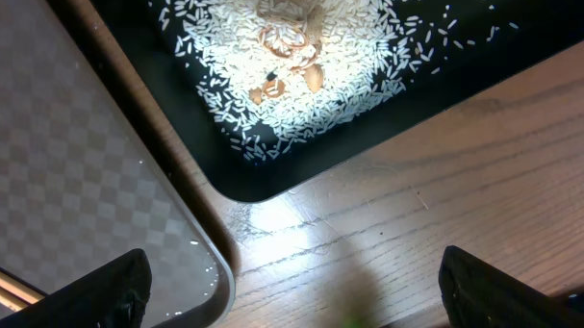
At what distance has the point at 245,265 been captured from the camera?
0.802ft

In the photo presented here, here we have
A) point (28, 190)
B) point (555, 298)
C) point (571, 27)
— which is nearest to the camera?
point (571, 27)

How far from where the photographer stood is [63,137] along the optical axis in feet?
0.68

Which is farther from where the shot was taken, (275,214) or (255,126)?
(275,214)

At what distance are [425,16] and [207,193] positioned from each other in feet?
0.60

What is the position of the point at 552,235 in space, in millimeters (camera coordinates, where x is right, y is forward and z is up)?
(198, 237, -54)

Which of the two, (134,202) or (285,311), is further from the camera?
(285,311)

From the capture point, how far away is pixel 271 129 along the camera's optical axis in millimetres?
206

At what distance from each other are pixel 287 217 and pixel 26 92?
7.55 inches

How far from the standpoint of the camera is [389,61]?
0.19m

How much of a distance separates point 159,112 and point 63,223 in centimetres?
11.4

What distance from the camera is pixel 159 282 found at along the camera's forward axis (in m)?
0.24

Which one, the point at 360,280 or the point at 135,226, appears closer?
the point at 135,226

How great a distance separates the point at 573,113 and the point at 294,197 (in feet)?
0.64

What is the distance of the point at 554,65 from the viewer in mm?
198

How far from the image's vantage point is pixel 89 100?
0.20 m

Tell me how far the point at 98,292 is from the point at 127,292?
0.01 meters

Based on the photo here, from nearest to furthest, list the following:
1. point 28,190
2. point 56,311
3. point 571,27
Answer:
1. point 56,311
2. point 571,27
3. point 28,190

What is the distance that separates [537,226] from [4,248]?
40.3cm

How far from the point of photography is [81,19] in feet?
0.61

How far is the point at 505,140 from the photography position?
0.21 meters

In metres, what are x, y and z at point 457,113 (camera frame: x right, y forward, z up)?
(0.110, 0.207, 0.033)

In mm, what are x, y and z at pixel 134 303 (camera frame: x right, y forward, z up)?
(-45, 89, -40)
